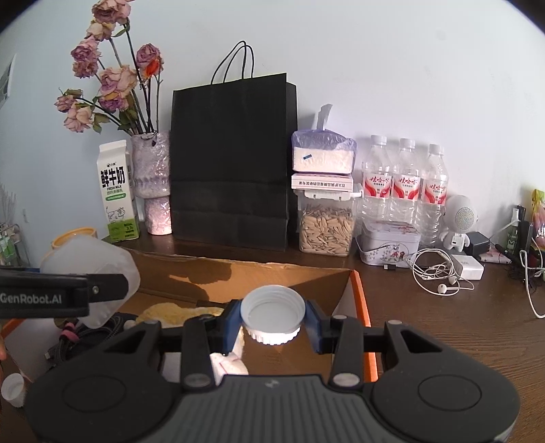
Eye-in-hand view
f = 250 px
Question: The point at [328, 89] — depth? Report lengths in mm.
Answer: 438 millimeters.

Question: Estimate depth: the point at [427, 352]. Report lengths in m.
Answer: 0.068 meters.

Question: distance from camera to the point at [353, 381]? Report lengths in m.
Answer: 0.055 meters.

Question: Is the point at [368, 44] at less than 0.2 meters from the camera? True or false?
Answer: False.

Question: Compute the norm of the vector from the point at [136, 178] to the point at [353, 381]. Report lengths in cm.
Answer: 58.0 centimeters.

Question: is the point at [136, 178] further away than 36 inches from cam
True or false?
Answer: False.

